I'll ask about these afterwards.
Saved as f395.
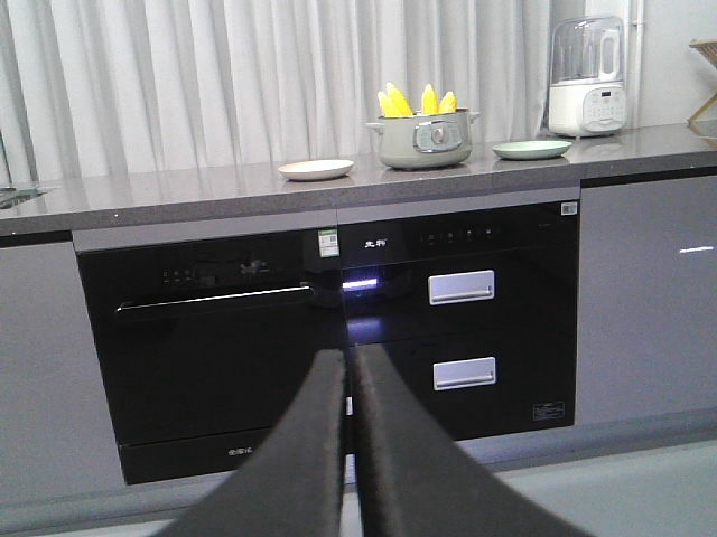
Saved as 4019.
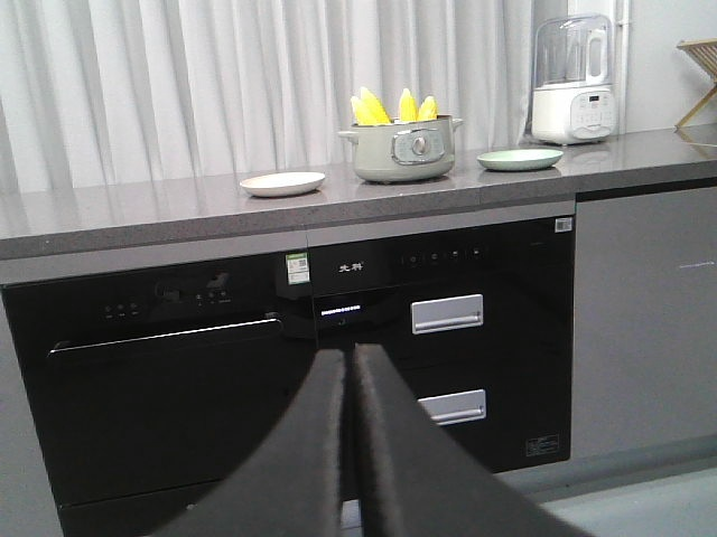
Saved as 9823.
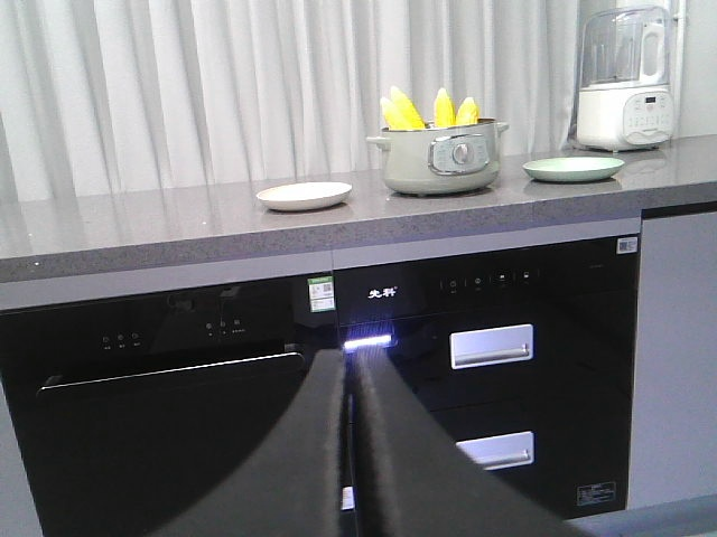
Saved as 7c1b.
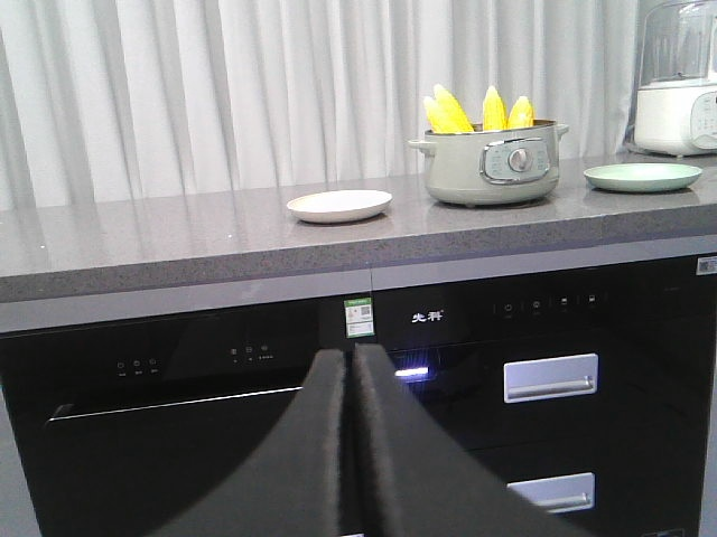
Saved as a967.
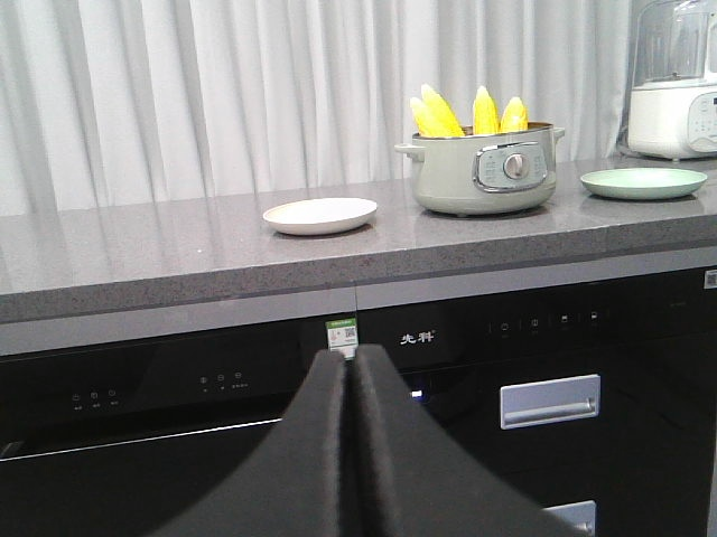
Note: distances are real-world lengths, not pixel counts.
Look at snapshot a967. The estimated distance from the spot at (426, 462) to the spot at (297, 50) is 1.33 meters.
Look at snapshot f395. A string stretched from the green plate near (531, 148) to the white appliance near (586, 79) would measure 0.43 meters.
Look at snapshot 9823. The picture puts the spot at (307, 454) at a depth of 0.08 meters.
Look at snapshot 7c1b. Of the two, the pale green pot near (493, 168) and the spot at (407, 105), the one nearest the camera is the pale green pot near (493, 168).
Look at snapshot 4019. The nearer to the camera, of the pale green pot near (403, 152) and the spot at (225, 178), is the pale green pot near (403, 152).
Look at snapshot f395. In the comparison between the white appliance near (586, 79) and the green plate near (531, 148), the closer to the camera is the green plate.
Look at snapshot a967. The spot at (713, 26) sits 1.23 meters from the camera.
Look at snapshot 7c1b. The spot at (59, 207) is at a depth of 1.39 meters.
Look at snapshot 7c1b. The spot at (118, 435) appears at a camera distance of 0.89 meters.
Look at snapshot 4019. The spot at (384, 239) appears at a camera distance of 1.15 meters.
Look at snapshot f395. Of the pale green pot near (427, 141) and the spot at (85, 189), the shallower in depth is the pale green pot near (427, 141).
